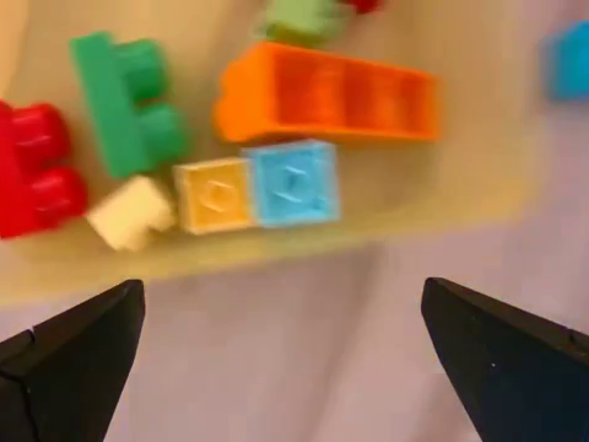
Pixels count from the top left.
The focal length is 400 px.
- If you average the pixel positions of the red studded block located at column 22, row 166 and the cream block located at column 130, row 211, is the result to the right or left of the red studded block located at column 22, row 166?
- right
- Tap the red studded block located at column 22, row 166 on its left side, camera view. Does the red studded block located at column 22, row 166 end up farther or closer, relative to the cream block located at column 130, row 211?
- closer
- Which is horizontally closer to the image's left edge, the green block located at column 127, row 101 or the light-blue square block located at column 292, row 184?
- the green block
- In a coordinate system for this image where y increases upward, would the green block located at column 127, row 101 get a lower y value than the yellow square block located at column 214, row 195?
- no
